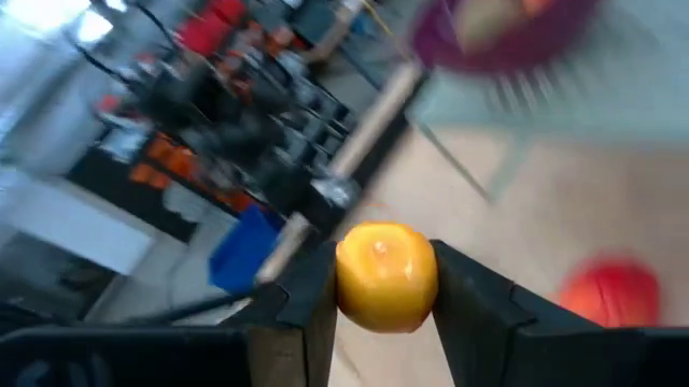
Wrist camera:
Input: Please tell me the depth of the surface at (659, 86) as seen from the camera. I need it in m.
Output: About 0.184 m
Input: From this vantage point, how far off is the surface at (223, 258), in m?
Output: About 2.445 m
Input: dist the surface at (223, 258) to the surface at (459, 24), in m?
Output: About 2.443 m
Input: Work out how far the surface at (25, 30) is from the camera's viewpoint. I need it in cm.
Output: About 353.2 cm
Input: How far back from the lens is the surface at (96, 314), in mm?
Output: About 4854 mm
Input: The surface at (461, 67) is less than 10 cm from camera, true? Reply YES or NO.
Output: NO
